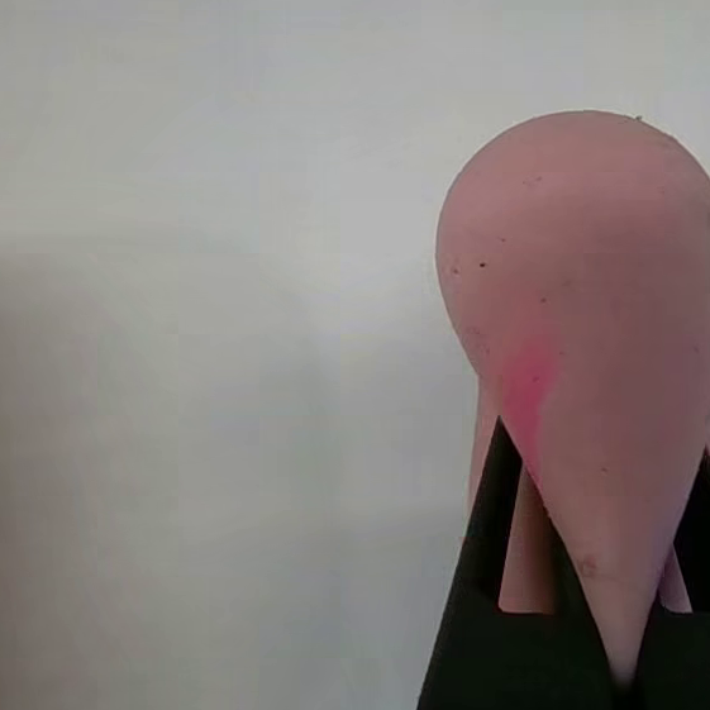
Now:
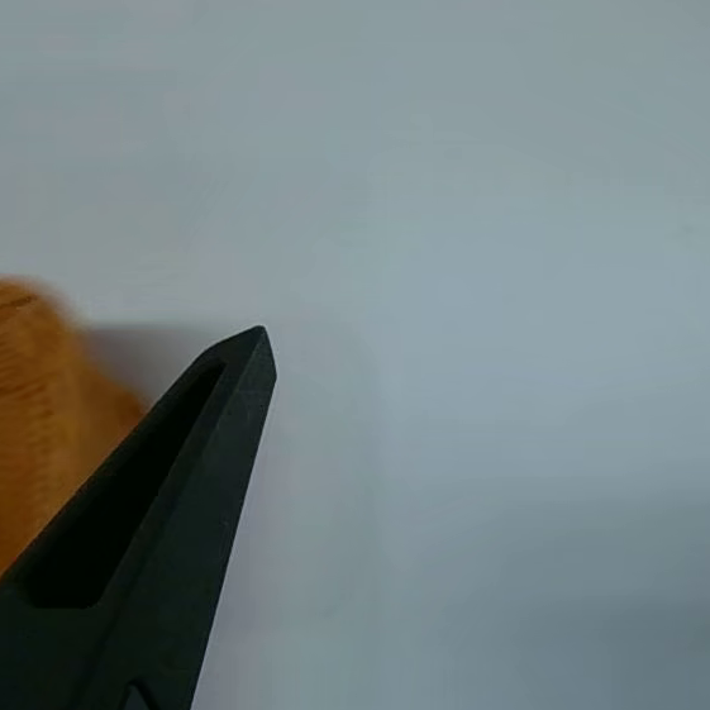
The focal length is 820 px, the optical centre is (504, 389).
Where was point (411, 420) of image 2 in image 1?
[386, 360]
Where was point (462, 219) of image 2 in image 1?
[435, 14]
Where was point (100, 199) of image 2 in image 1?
out of view
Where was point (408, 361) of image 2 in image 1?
[369, 263]
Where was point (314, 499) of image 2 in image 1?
[238, 500]
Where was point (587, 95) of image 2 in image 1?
out of view
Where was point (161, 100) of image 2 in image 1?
out of view
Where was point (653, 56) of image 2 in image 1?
out of view
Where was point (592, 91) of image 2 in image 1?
out of view
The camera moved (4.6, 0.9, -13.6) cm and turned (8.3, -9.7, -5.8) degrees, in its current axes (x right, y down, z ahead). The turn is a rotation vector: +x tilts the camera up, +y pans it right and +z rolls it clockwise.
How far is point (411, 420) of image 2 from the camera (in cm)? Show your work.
In image 1: (386, 360)
Lens distortion: small
With the camera's turn undone = (386, 360) rotated by (-8.3, 9.7, 5.8) degrees = (523, 474)
Parallax in x = 523 - 411 = 112 px
Pixels from centre = 523 - 504 = 19 px
Depth = (focal length · move right - pixels from centre · move ahead) / parallax = (820 · 4.6 - 19 · (-13.6)) / 112 = (3772 - (-258.4)) / 112 = 4030.4 / 112 = 36.0 cm
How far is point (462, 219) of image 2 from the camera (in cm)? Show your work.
In image 1: (435, 14)
Lens distortion: small
With the camera's turn undone = (435, 14) rotated by (-8.3, 9.7, 5.8) degrees = (605, 151)
Parallax in x = 605 - 462 = 143 px
Pixels from centre = 605 - 504 = 101 px
Depth = (focal length · move right - pixels from centre · move ahead) / parallax = (820 · 4.6 - 101 · (-13.6)) / 143 = (3772 - (-1373.6)) / 143 = 5145.6 / 143 = 36.0 cm
